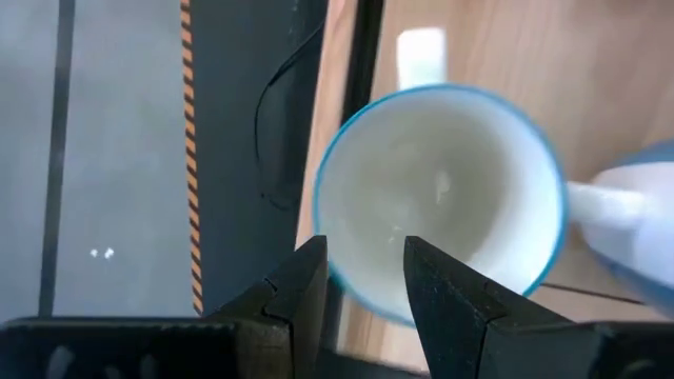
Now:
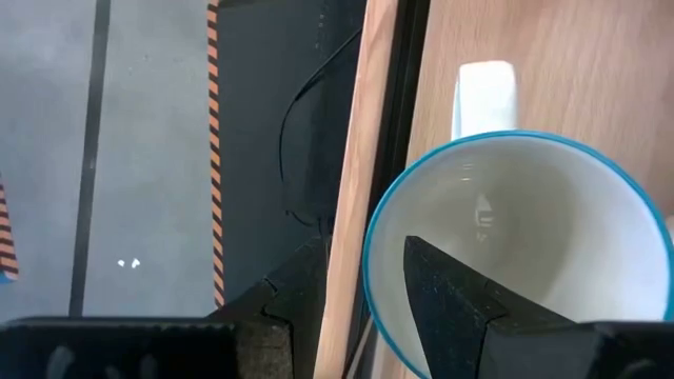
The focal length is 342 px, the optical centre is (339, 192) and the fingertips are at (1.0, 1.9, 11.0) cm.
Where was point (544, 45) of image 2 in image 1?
[491, 23]
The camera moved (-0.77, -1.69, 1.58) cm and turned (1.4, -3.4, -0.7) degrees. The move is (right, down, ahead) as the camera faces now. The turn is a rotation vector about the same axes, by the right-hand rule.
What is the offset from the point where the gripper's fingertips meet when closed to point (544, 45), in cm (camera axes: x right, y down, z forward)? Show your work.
Same point in image 1: (491, 23)
Lens distortion: small
Without the rotation = (491, 23) rotated by (-1.4, 3.4, 0.7) degrees = (516, 31)
Shift in x = 516 − 544 = -28 px
Pixels from centre = 516 − 339 = 177 px
Depth = (focal length × move right − pixels from centre × move ahead) ÷ shift = (342 × (-0.77) − 177 × 1.58) ÷ (-28) = (-263.34 − 279.66) ÷ (-28) = -543 ÷ (-28) = 19.4 cm
Right of the camera ≈ 11.8 cm
Down from the camera ≈ -8.4 cm
From the fingertips = (right, down, depth) − fingertips = (11.8, -8.4, 19.4) − (1.0, 1.9, 11.0) = (10.8, -10.3, 8.4) cm
Would the fingertips close on that exact spot? no
